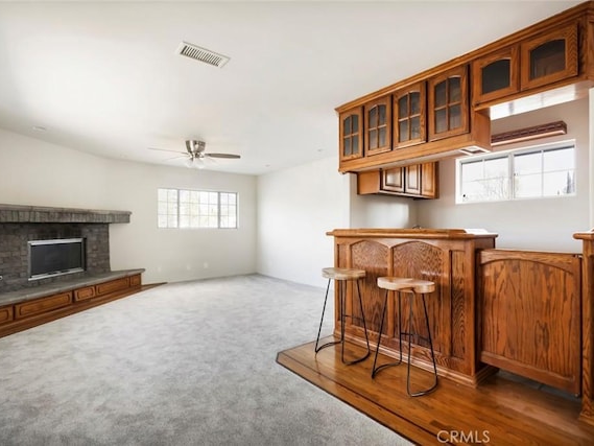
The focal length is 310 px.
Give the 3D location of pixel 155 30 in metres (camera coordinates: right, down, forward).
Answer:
(-0.92, -1.25, 2.08)

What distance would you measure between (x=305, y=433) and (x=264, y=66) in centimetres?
260

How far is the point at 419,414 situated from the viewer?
6.35ft

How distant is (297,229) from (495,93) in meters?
4.87

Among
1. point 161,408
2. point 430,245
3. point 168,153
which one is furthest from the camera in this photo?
point 168,153

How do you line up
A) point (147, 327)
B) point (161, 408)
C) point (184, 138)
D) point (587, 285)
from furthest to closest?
point (184, 138), point (147, 327), point (161, 408), point (587, 285)

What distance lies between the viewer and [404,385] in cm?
228

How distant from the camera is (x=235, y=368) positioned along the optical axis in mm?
2696

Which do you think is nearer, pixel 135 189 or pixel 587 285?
pixel 587 285

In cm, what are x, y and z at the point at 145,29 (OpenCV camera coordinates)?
(-97, -125, 207)

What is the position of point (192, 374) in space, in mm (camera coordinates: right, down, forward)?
(-850, 1242, 2607)

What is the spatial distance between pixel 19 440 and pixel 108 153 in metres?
4.82

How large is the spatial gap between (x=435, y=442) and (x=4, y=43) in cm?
375

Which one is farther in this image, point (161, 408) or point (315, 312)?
point (315, 312)

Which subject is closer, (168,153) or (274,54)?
(274,54)

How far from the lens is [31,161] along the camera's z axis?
15.6 ft

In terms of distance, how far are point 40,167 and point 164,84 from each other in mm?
3347

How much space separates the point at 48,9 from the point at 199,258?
5698 mm

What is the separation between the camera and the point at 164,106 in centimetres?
339

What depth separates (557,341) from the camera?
1.96m

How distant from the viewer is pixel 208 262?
728 centimetres

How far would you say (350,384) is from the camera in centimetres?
233

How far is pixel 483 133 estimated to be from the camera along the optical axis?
235 cm
